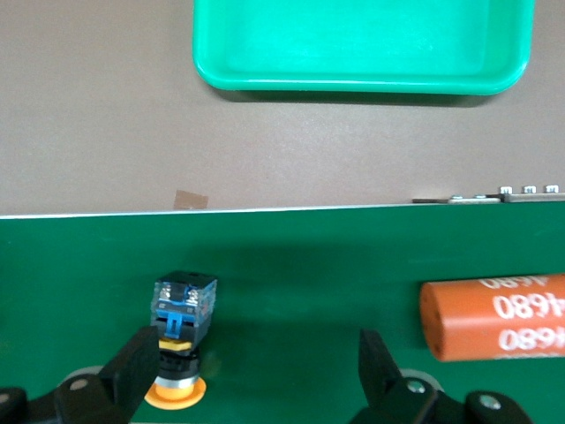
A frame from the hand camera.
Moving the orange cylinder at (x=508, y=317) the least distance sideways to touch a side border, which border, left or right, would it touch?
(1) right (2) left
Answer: 1
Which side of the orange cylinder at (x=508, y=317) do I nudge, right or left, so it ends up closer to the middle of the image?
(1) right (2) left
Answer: 1
